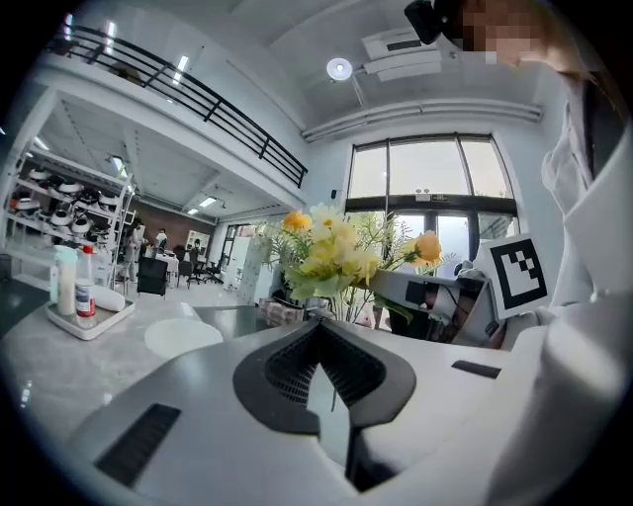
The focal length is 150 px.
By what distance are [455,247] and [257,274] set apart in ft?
19.535

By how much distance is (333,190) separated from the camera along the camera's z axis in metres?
4.827

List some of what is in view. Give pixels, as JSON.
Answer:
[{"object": "flowers", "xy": [321, 252]}]

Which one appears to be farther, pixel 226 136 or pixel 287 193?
pixel 287 193

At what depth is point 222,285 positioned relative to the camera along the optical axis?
698.3 cm

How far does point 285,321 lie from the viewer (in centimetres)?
287.9

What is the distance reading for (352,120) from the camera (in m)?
4.434

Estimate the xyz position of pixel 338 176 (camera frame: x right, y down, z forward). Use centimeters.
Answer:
(62.5, -245.1, 489.1)

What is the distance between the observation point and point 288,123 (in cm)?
482.1

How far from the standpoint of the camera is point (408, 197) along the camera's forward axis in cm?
383.2

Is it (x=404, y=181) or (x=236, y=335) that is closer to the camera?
(x=236, y=335)

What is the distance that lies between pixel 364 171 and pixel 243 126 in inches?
161.20

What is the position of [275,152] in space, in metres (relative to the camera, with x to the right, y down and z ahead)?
(-1.521, -3.179, 4.444)

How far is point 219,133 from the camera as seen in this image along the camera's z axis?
2632 millimetres

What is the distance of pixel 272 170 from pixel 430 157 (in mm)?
4953

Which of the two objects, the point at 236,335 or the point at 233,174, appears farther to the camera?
the point at 233,174

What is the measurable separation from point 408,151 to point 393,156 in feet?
1.869

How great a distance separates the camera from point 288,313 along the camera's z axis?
2.965 meters
